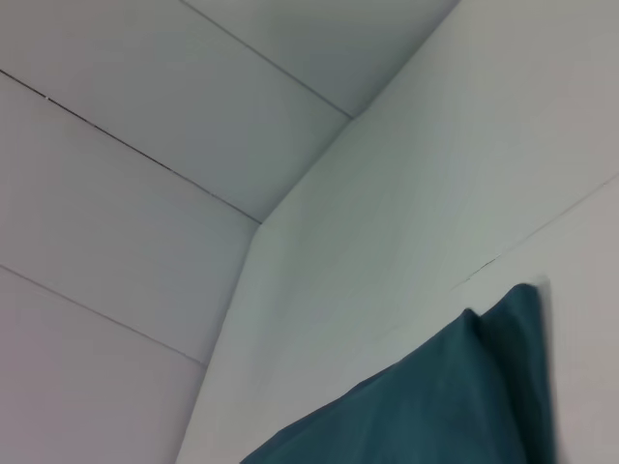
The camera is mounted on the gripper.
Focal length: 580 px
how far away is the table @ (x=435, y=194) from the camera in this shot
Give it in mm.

approximately 628 mm

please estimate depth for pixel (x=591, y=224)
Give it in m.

approximately 0.396 m

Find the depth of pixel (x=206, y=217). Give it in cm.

approximately 127.1 cm

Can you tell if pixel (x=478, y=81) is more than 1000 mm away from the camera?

no

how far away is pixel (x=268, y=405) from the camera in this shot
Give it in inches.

approximately 29.1 in

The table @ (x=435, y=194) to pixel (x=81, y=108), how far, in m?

approximately 0.837 m

